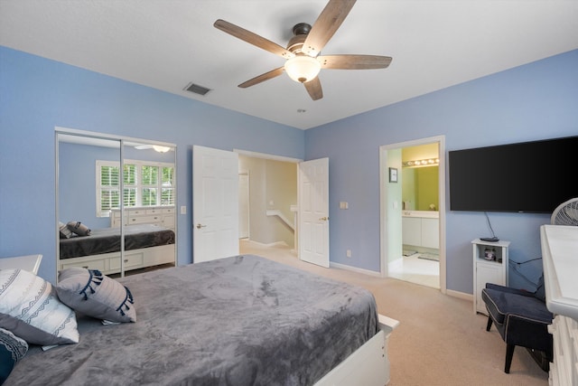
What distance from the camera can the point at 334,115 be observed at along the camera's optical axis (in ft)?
13.8

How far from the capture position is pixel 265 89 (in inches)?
126

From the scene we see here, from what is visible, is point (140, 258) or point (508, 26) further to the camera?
point (140, 258)

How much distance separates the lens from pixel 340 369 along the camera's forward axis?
4.37 feet

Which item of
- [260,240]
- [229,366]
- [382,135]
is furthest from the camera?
[260,240]

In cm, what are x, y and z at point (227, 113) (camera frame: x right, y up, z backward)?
(-98, 126, -388)

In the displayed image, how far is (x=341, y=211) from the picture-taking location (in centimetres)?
445

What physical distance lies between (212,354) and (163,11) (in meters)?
2.31

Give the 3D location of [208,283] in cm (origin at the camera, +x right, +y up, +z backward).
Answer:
(-61, -68, -185)

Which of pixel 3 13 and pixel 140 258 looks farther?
pixel 140 258

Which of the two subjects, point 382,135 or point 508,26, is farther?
point 382,135

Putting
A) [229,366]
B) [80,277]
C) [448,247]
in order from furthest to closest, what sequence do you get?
[448,247] → [80,277] → [229,366]

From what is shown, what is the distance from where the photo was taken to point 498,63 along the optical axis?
2.62 metres

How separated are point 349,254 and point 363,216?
74 centimetres

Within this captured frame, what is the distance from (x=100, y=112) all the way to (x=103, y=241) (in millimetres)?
1528

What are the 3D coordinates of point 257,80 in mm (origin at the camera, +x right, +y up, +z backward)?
(-288, 1044, -2264)

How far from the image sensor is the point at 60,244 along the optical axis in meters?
2.61

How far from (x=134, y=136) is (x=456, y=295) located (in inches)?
178

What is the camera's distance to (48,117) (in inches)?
98.3

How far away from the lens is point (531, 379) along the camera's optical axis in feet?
5.68

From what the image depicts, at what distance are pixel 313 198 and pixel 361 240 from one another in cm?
118

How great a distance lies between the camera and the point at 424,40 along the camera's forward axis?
2203mm

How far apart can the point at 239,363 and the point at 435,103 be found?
145 inches
